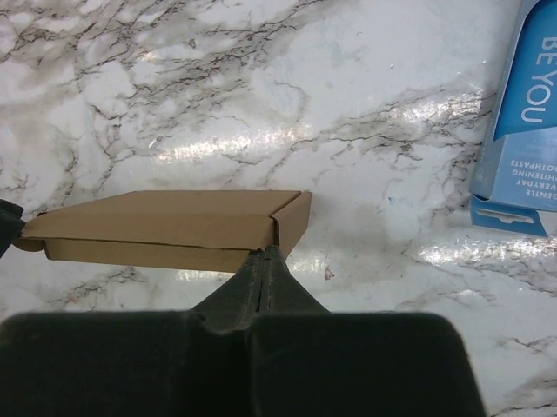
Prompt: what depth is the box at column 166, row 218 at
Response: 16.1 cm

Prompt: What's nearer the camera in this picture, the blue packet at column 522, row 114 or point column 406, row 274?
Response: The blue packet at column 522, row 114

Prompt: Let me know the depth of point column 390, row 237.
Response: 21.8 cm

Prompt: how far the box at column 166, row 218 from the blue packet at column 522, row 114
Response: 18.7 cm

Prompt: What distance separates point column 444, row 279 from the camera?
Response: 21.3 cm

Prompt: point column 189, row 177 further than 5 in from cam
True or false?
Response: True

